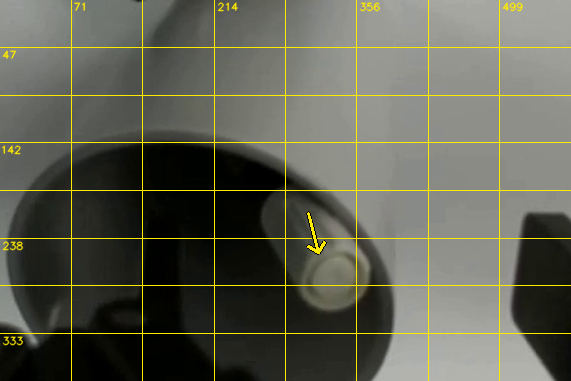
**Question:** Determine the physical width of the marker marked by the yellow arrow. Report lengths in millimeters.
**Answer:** 13

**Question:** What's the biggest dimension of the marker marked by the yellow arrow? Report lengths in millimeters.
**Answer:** 27

